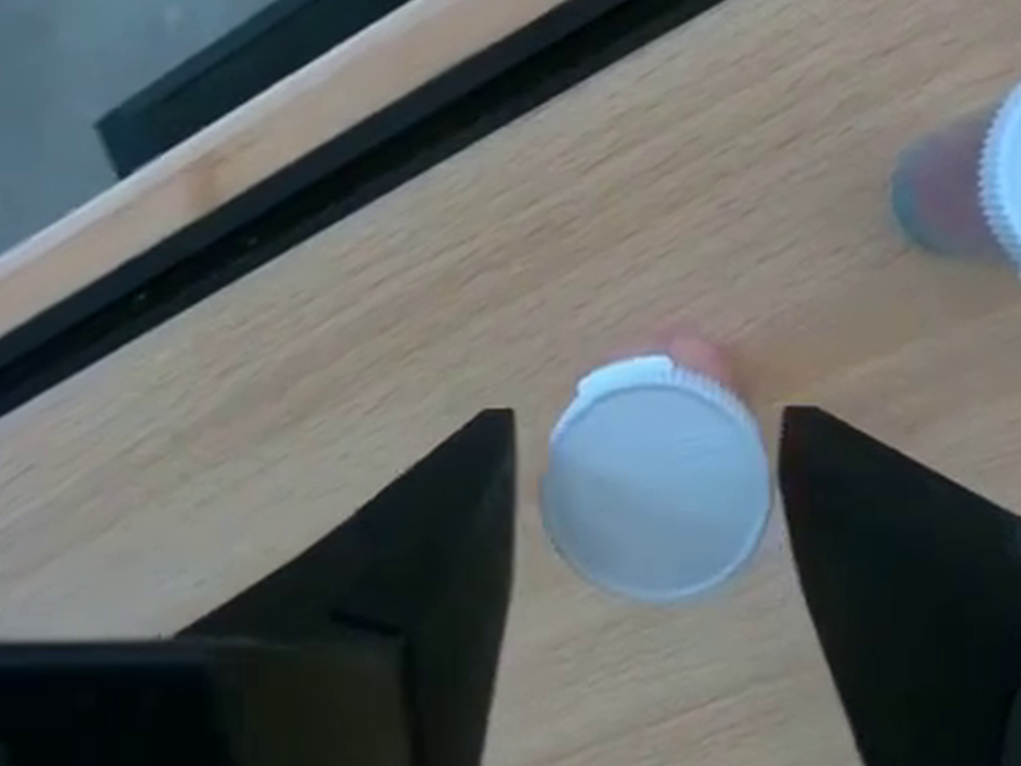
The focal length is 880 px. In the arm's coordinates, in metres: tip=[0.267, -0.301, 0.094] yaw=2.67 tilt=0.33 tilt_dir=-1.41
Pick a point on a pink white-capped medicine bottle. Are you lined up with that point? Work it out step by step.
Pink white-capped medicine bottle: pixel (654, 482)
Spot straight below the gripper: (671, 455)
Error right in the image ~ -0.001 m
Error up in the image ~ 0.000 m
Image right, in the arm's axes = (cos(yaw), sin(yaw)) = (cos(2.67), sin(2.67)) = (-0.891, 0.454)
Image up, in the arm's axes = (-sin(yaw), cos(yaw)) = (-0.454, -0.891)
Move = error right * image right + error up * image up = -0.001 * (-0.891, 0.454) + 0.000 * (-0.454, -0.891) = (0.001, 0.000) m
Target = tip + move = (0.267, -0.301) + (0.001, 0.000) = (0.268, -0.301) m
Distance to move = sqrt(0.001**2 + 0.000**2) = 0.001 m
Lined up (within 0.02 m)? 0.001 < 0.02, so yes
